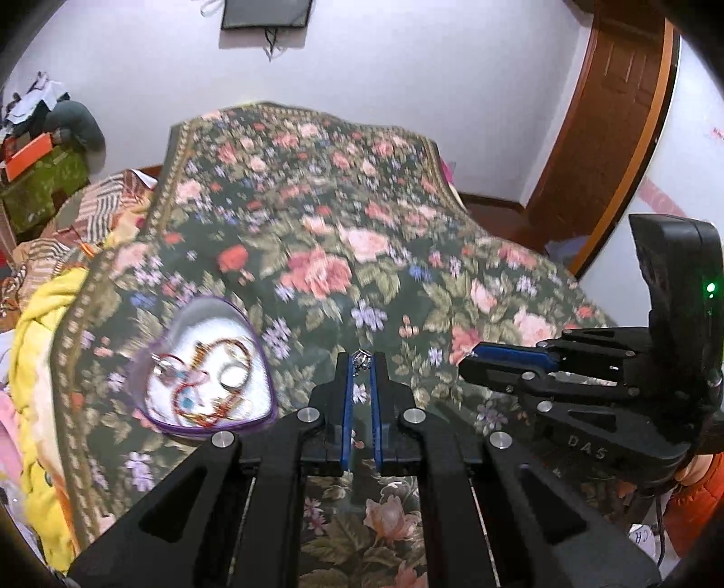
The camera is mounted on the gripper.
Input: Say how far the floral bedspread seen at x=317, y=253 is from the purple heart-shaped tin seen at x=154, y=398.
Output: 0.181 m
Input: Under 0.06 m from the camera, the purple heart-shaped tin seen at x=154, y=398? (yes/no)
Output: no
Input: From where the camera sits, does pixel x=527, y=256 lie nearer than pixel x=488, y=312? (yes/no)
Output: no
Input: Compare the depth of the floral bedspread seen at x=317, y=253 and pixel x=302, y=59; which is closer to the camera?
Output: the floral bedspread seen at x=317, y=253
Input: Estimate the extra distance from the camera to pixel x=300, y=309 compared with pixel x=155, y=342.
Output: 0.061 m
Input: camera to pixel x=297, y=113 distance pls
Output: 0.640 m
